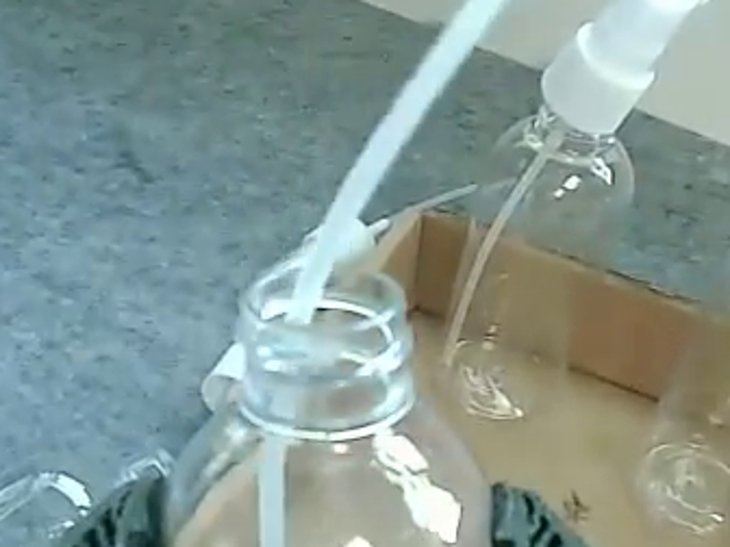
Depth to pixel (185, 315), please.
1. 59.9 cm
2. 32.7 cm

2

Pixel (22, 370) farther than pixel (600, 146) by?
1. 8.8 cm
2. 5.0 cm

2

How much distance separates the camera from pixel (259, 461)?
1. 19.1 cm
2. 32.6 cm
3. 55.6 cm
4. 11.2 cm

4

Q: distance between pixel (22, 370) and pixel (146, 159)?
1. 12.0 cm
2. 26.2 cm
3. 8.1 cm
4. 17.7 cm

1

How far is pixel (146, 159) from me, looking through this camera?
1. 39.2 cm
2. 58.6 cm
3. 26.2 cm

1

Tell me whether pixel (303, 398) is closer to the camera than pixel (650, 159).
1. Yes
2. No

1

